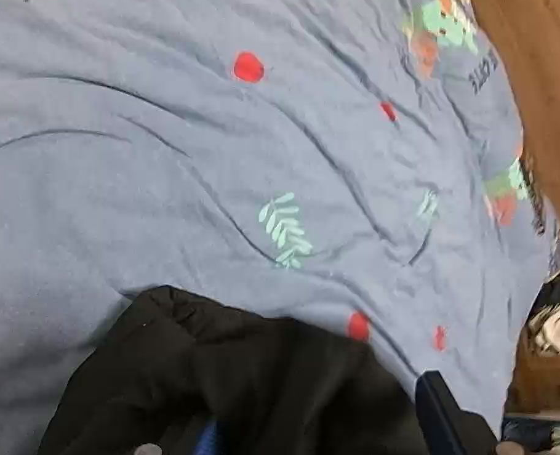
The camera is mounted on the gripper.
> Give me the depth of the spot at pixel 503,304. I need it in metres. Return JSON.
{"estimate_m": 0.906}
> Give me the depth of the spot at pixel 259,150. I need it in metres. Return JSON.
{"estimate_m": 0.391}
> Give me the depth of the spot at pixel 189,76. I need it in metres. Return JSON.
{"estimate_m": 0.344}
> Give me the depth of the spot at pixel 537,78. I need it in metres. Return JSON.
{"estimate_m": 1.014}
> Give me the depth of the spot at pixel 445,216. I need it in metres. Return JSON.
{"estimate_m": 0.698}
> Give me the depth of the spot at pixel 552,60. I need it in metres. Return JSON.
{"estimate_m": 0.945}
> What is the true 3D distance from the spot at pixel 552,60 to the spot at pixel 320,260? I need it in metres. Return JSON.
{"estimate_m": 1.181}
